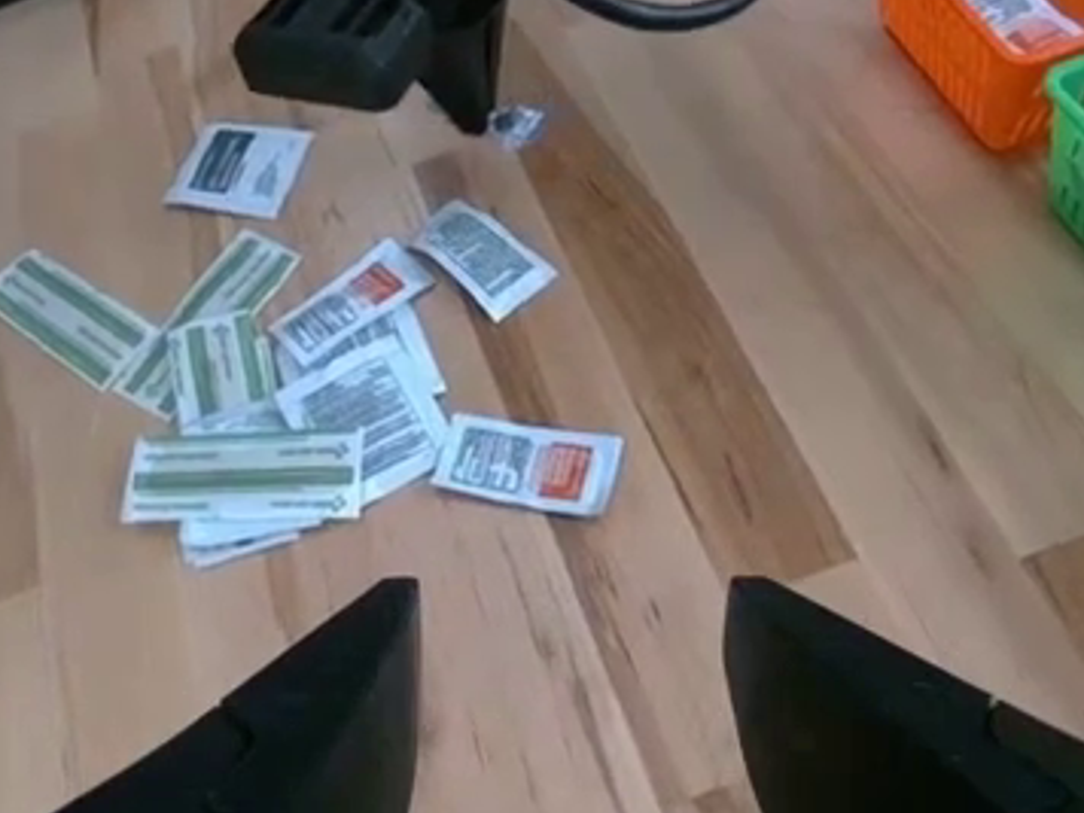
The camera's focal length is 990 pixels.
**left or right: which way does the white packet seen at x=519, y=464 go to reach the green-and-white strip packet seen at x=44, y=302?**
left

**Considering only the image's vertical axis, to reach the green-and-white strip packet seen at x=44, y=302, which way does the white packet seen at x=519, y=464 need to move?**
up

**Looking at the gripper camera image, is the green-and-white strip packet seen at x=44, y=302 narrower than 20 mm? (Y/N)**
N

